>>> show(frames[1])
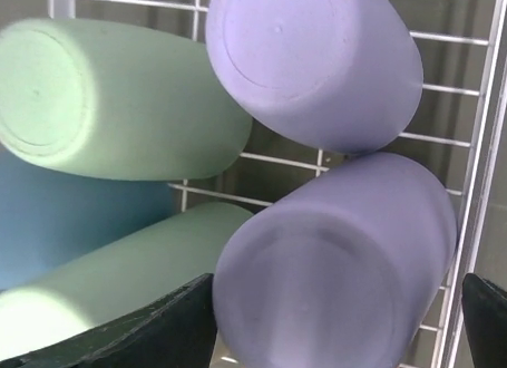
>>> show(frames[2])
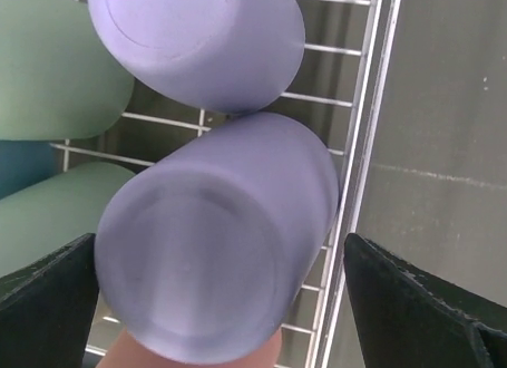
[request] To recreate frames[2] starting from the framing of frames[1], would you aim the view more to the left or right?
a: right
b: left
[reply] a
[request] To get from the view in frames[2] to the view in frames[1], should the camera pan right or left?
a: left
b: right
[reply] a
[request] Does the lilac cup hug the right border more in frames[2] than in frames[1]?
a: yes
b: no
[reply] b
